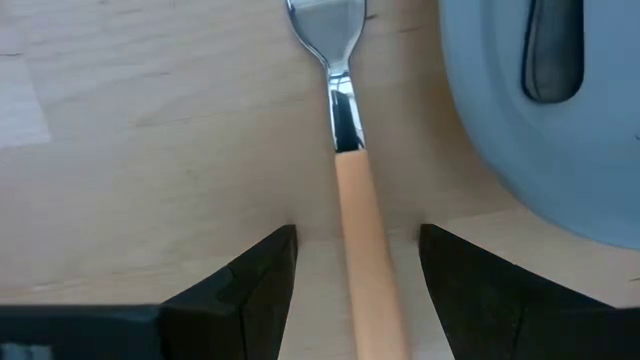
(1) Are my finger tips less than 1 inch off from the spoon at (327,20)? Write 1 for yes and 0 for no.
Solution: 0
